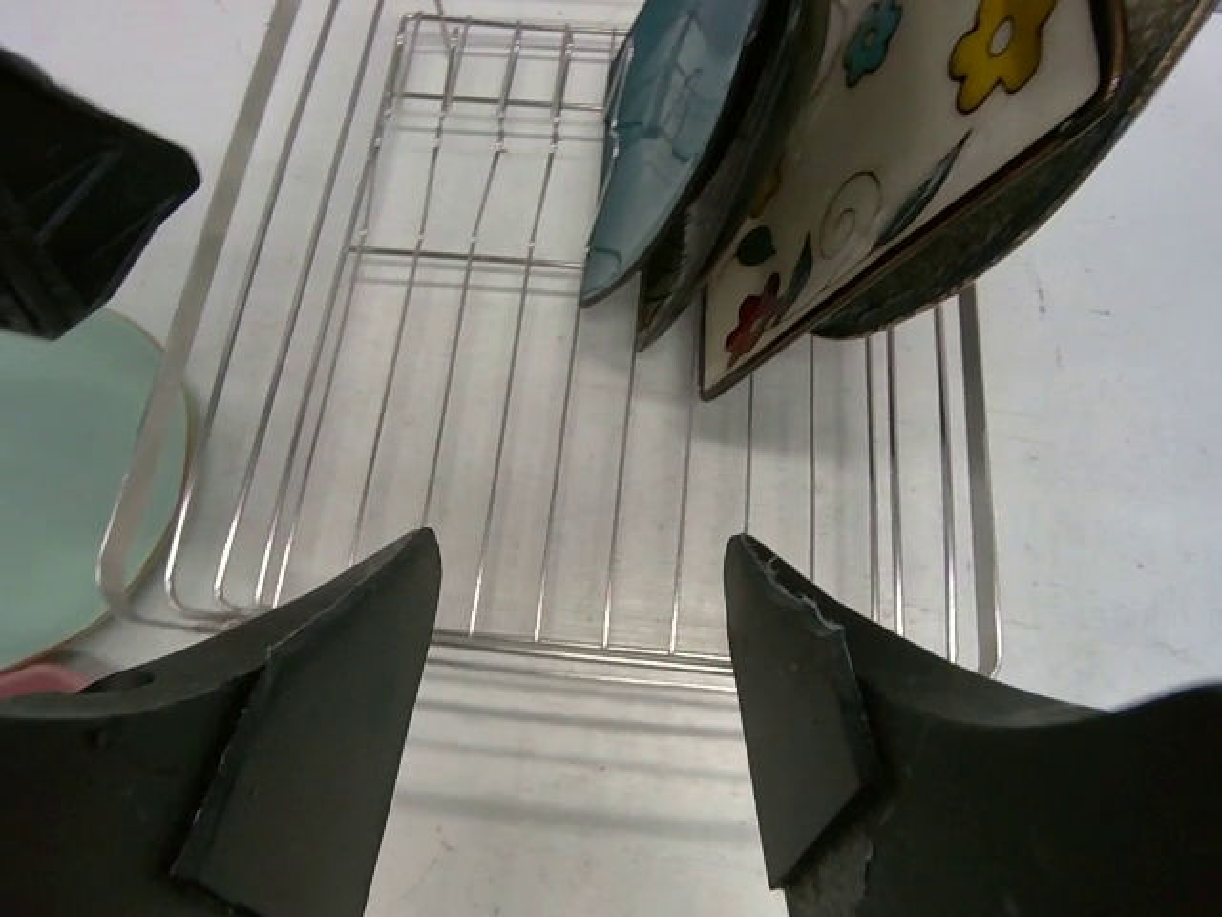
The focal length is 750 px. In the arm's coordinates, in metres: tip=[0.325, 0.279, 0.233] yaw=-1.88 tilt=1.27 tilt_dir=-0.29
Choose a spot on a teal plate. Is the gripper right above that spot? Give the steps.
Teal plate: at (73, 392)
Going straight down, the gripper lands at: (625, 676)
Gap right in the image ≈ -0.292 m
Gap up in the image ≈ 0.143 m
Image right, in the arm's axes = (cos(yaw), sin(yaw)) = (cos(-1.88), sin(-1.88)) = (-0.304, -0.953)
Image up, in the arm's axes = (-sin(yaw), cos(yaw)) = (0.953, -0.304)
Move = gap right × image right + gap up × image up = -0.292 × (-0.304, -0.953) + 0.143 × (0.953, -0.304) = (0.225, 0.235) m
Goal = tip + move = (0.325, 0.279) + (0.225, 0.235) = (0.550, 0.514) m
Length of the move = √(0.225² + 0.235²) = 0.325 m
Lined up (within 0.02 m)? 0.325 ≥ 0.02, so no
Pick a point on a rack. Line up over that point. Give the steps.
Rack: at (401, 371)
Going straight down, the gripper lands at: (625, 676)
Gap right in the image ≈ -0.120 m
Gap up in the image ≈ 0.158 m
Image right, in the arm's axes = (cos(yaw), sin(yaw)) = (cos(-1.88), sin(-1.88)) = (-0.304, -0.953)
Image up, in the arm's axes = (-sin(yaw), cos(yaw)) = (0.953, -0.304)
Move = gap right × image right + gap up × image up = -0.120 × (-0.304, -0.953) + 0.158 × (0.953, -0.304) = (0.187, 0.066) m
Goal = tip + move = (0.325, 0.279) + (0.187, 0.066) = (0.512, 0.345) m
Length of the move = √(0.187² + 0.066²) = 0.198 m
Already lined up (within 0.02 m)? 0.198 ≥ 0.02, so no
